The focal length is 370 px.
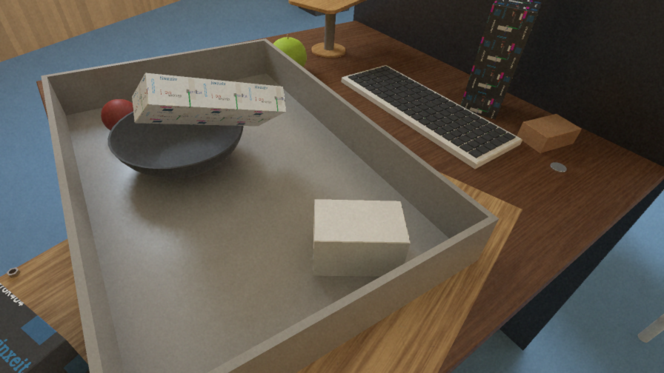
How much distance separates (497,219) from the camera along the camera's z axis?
41.3cm

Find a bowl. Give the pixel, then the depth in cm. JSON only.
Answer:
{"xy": [172, 146], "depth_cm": 59.3}

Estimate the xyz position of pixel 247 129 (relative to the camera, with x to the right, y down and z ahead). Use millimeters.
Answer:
(-147, -99, 648)

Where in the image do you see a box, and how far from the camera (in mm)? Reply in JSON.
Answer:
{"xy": [499, 55], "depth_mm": 658}

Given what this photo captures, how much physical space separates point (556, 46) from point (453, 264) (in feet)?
1.768

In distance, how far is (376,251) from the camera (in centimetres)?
40.2

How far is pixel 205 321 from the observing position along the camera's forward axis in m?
0.381

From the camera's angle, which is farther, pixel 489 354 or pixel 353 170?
pixel 489 354

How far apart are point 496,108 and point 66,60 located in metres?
2.601

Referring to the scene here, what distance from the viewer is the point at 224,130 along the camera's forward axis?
603 mm

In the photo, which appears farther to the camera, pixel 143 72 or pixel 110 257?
pixel 143 72

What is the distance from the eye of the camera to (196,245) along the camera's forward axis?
1.487ft

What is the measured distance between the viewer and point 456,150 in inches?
24.34

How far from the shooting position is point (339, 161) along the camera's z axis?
59.4cm

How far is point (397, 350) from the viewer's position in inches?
14.65

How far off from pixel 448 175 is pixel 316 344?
0.357 metres

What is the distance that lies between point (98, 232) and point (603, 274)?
1.499 meters

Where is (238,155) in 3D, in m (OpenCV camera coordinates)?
(-0.149, -0.050, 0.593)

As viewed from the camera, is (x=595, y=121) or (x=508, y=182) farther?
(x=595, y=121)
